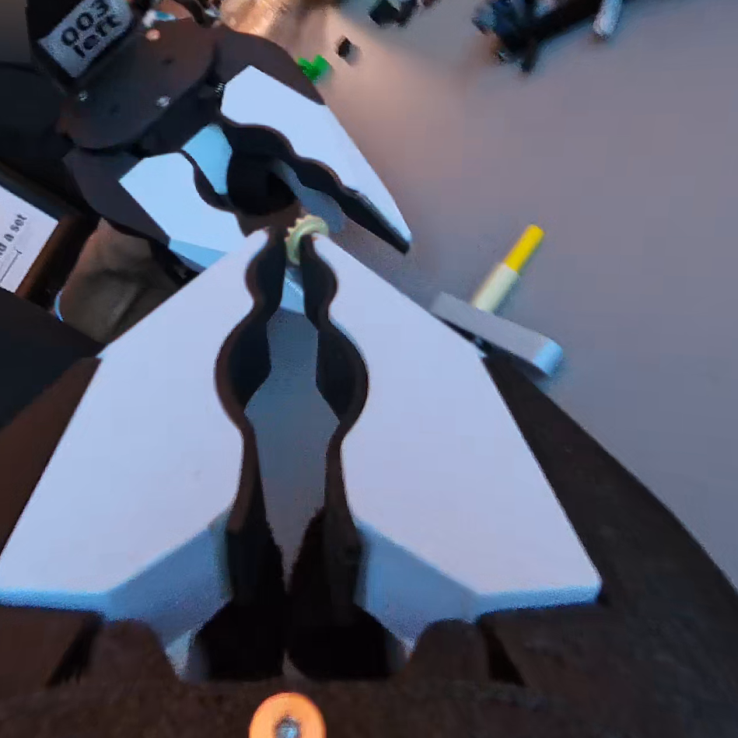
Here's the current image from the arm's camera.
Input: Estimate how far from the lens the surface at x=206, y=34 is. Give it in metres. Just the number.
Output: 0.239
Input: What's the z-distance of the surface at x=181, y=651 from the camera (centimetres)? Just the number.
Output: 8.4
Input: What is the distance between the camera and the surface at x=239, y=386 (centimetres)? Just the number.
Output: 9.9
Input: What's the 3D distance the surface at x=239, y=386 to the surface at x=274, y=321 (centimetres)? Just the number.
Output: 22.7
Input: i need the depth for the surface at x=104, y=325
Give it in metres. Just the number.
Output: 0.352
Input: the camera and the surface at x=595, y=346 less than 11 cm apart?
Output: no
